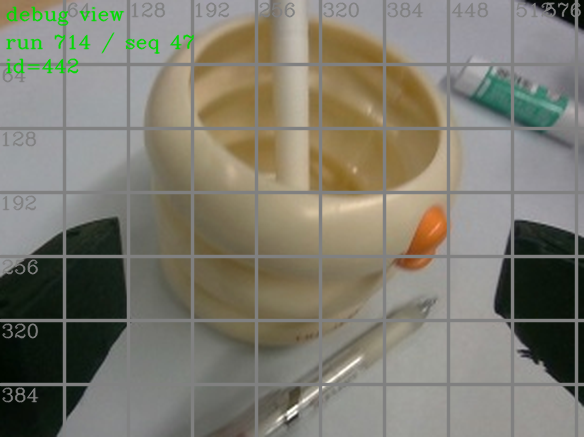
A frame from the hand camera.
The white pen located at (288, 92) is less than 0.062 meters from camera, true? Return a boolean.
false
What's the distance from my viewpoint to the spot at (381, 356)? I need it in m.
roughly 0.190 meters
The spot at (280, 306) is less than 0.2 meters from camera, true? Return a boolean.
true
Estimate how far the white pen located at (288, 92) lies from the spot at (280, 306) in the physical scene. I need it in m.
roughly 0.073 meters
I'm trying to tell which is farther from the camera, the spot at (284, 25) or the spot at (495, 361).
the spot at (495, 361)
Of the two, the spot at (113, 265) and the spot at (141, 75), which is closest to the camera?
the spot at (113, 265)
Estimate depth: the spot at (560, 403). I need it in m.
roughly 0.197 meters
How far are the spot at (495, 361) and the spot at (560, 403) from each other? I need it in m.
roughly 0.033 meters
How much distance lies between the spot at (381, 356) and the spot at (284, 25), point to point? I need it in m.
roughly 0.144 meters
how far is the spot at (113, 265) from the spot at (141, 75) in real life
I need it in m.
roughly 0.205 meters
